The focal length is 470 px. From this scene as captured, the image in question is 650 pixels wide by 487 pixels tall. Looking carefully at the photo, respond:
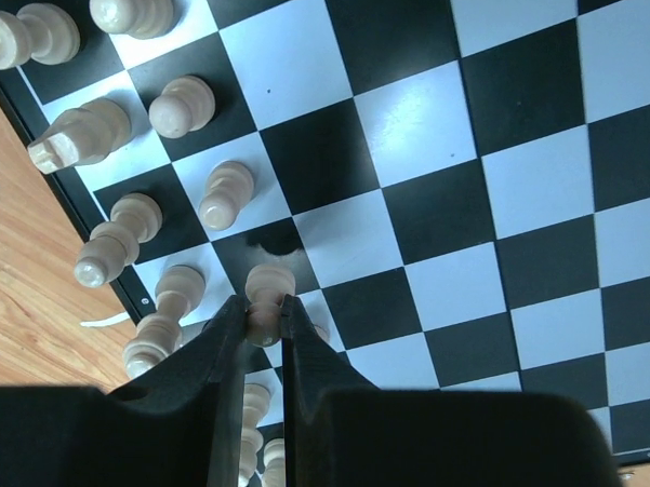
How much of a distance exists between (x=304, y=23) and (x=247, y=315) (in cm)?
8.6

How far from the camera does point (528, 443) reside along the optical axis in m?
0.032

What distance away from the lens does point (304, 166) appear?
0.154 meters

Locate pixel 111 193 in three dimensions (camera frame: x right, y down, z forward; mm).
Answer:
(-75, -17, 157)

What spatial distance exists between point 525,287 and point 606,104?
2.62 inches

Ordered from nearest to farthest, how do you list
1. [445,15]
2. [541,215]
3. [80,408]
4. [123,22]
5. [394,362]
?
[80,408]
[123,22]
[445,15]
[541,215]
[394,362]

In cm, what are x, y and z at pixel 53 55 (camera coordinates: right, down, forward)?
(-7.8, -5.4, 12.7)

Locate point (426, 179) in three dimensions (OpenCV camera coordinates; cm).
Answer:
(3.3, -2.1, 15.7)

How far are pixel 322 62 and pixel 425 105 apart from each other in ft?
0.112

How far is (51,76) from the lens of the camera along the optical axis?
0.138 m

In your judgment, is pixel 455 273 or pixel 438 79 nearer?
pixel 438 79

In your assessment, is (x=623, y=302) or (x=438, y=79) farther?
(x=623, y=302)

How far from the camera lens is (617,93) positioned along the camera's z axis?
14.5 cm

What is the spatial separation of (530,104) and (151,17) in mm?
113

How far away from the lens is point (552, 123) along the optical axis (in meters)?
0.149

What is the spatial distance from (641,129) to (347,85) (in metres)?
0.091

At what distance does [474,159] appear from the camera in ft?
0.504

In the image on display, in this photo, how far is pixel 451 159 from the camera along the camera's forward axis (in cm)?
15.4

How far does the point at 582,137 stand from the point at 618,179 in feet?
0.066

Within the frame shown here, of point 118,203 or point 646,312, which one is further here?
point 646,312

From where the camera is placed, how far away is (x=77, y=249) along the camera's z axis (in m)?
0.186

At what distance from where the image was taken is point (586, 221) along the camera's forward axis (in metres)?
0.165

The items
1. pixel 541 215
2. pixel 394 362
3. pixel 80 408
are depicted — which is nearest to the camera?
pixel 80 408
